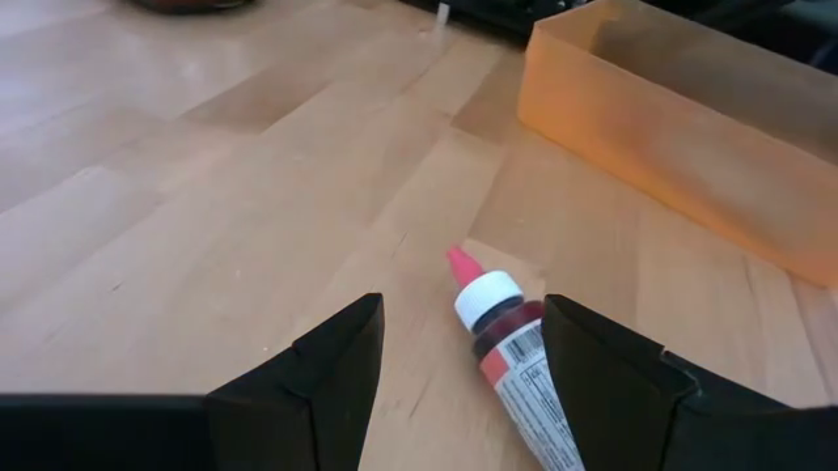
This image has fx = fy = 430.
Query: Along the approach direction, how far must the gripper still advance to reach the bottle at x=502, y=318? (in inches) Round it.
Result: Around 2in forward.
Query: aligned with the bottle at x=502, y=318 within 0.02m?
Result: no
